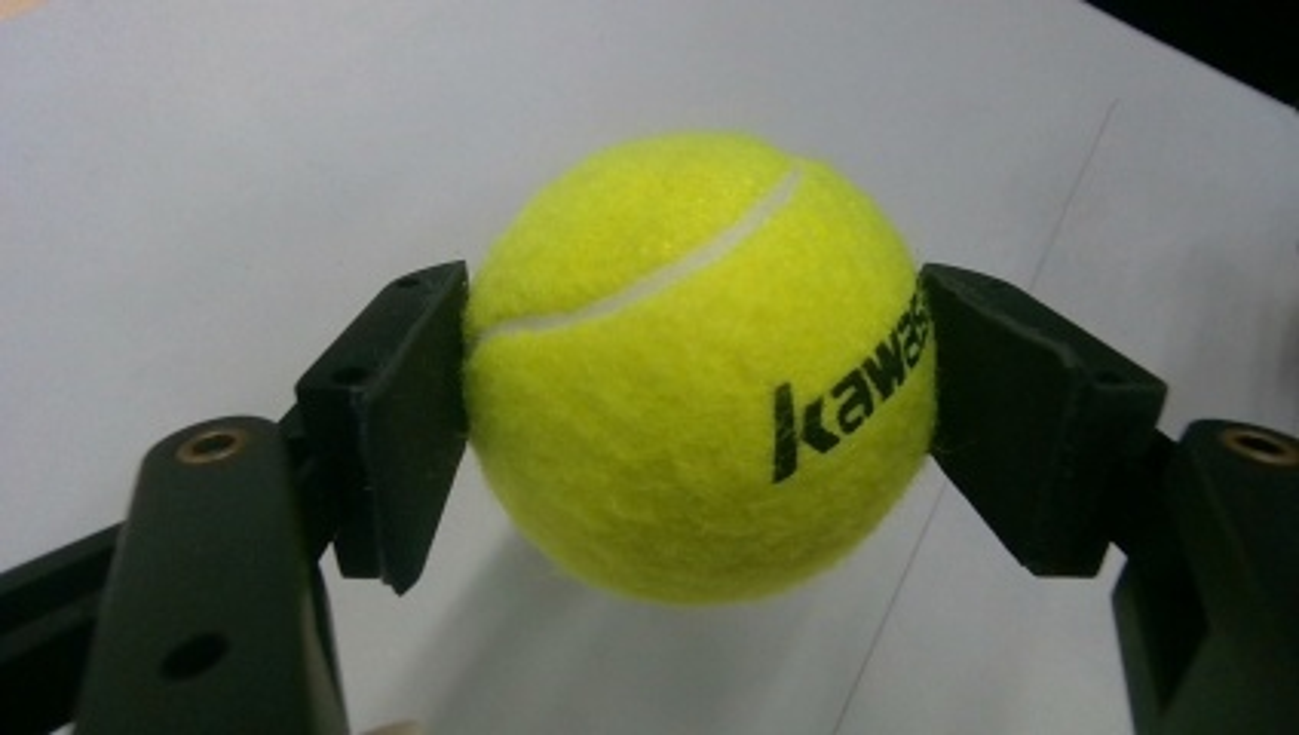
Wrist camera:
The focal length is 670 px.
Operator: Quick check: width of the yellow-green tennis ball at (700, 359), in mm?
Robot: 53 millimeters or so.
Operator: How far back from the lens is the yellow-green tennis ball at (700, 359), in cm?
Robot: Its depth is about 6.2 centimeters.
